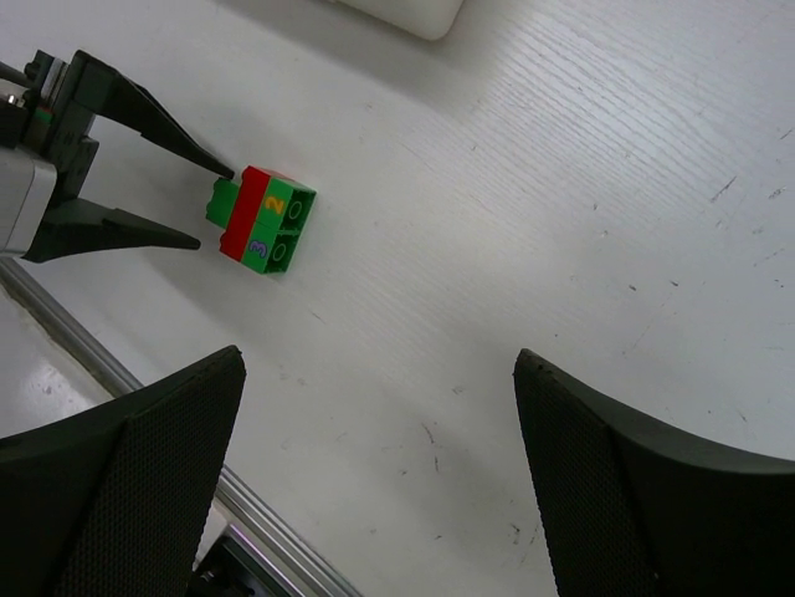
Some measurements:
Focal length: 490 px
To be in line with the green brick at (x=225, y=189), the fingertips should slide 11.4 centimeters to the left.
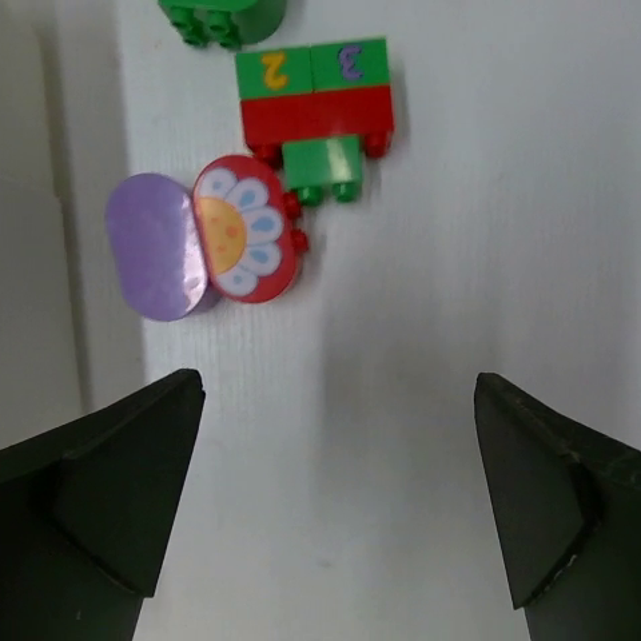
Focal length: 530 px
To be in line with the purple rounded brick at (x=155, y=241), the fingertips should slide 8.0 centimeters to the left.
